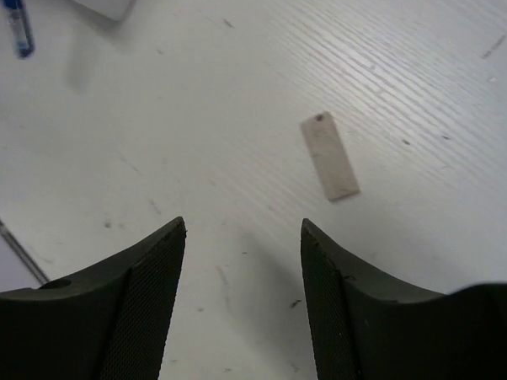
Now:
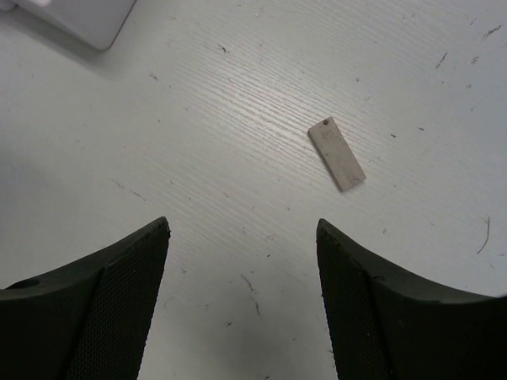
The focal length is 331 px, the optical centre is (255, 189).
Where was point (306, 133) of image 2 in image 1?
[302, 127]
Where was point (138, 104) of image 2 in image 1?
[144, 79]
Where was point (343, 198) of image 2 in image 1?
[332, 206]
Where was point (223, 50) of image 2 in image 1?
[227, 24]
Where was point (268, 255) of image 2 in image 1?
[244, 252]
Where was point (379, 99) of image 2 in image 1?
[396, 93]
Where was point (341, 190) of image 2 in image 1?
[328, 199]
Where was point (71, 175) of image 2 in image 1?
[86, 142]
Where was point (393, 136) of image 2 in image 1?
[407, 142]
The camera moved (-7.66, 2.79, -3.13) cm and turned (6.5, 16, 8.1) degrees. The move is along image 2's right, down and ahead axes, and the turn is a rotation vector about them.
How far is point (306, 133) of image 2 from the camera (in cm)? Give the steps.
Same point in image 1: (302, 127)
Lens distortion: small
With the camera's turn undone = (302, 127) rotated by (-6.5, -16, -8.1) degrees = (203, 166)
Disparity in x = 203 - 306 = -103 px
Pixels from centre = 203 - 255 = -52 px
Depth = (focal length × move right - pixels from centre × move ahead) / disparity = (331 × (-7.66) - (-52) × (-3.13)) / (-103) = (-2535.46 - 162.76) / (-103) = -2698.22 / (-103) = 26.2 cm
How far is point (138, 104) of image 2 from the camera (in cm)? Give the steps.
Same point in image 1: (144, 79)
Lens distortion: small
With the camera's turn undone = (144, 79) rotated by (-6.5, -16, -8.1) degrees = (18, 132)
Disparity in x = 18 - 138 = -120 px
Pixels from centre = 18 - 255 = -237 px
Depth = (focal length × move right - pixels from centre × move ahead) / disparity = (331 × (-7.66) - (-237) × (-3.13)) / (-120) = (-2535.46 - 741.81) / (-120) = -3277.27 / (-120) = 27.3 cm
